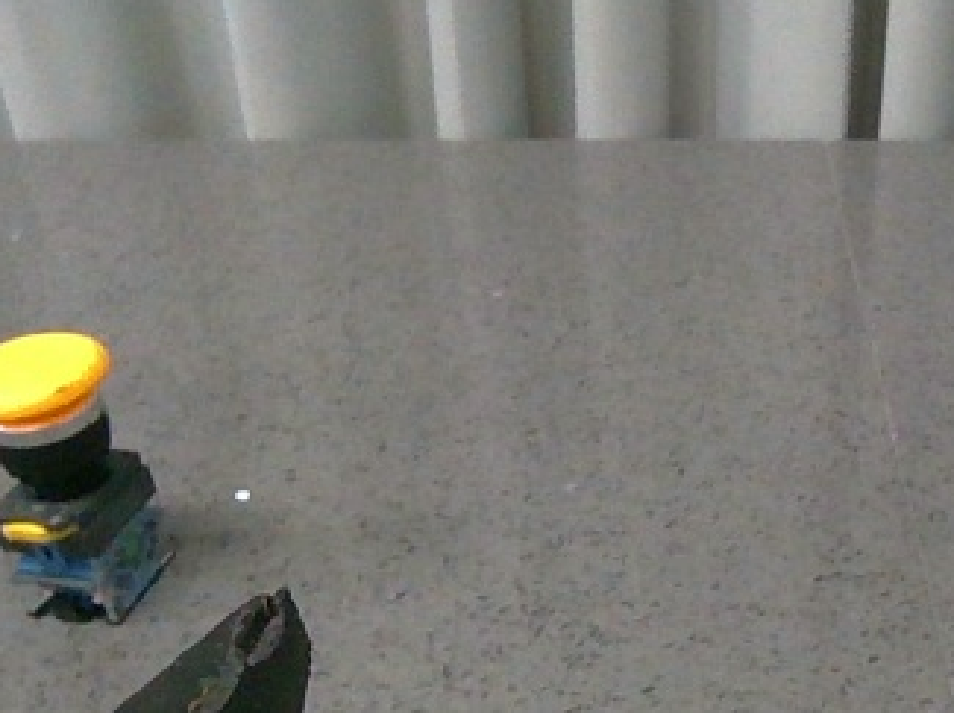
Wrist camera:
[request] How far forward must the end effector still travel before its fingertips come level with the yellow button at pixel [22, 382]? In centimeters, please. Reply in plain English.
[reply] Looks like 18.1 centimetres.
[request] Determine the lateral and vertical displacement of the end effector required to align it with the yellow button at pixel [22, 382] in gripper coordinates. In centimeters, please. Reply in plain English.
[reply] Go 17.0 centimetres to the left and 8.6 centimetres down.
